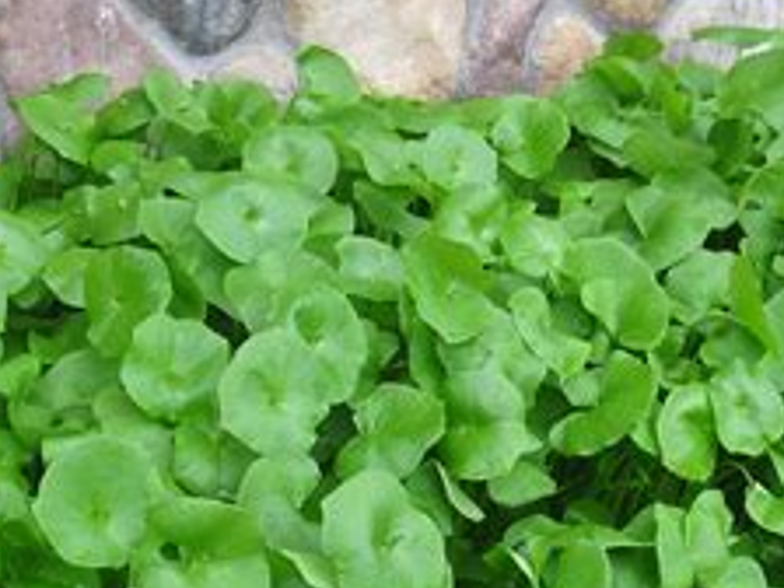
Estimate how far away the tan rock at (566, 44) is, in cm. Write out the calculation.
Opposite edges: (534, 87), (600, 30)
Real size ≈ 10.8 cm
Size in the image = √((600 - 534)² + (87 - 30)²) = 87 px
Focal length ≈ 1750 px
Depth = focal length · real size / size in the image = 1750 · 10.8 / 87 = 217.2 cm
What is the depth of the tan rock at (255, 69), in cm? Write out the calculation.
Opposite edges: (218, 58), (295, 76)
Real size ≈ 8.9 cm
Size in the image = √((295 - 218)² + (76 - 58)²) = 79 px
Depth = focal length · real size / size in the image = 1750 · 8.9 / 79 = 197.2 cm
